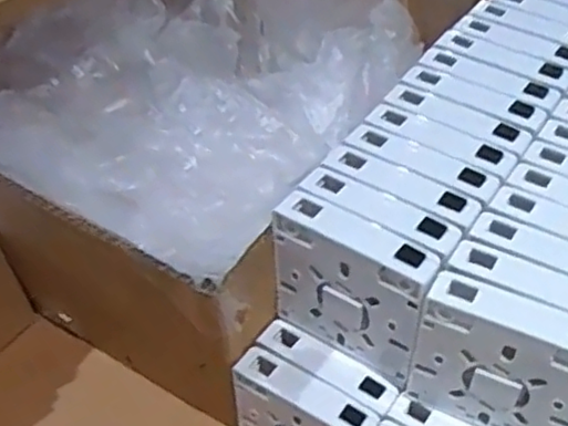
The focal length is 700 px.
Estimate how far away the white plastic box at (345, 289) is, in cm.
37.0
